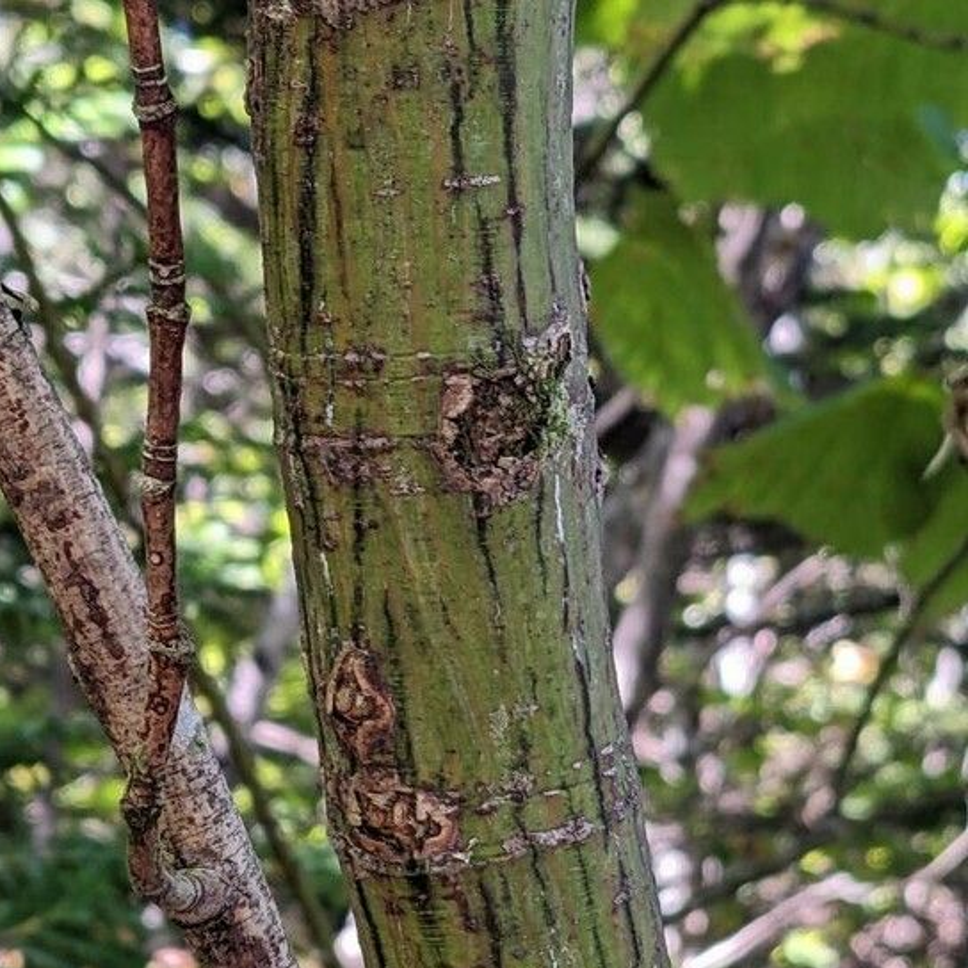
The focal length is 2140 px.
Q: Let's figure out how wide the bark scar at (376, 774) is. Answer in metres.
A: I'd say 0.022m.
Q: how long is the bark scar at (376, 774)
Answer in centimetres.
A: 4.0cm end to end.
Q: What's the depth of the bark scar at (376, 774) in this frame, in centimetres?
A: It's 39.5cm away.
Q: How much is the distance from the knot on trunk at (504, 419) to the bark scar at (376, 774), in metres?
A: Around 0.070m, point to point.
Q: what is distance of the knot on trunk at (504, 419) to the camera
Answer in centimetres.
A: About 38.1cm.
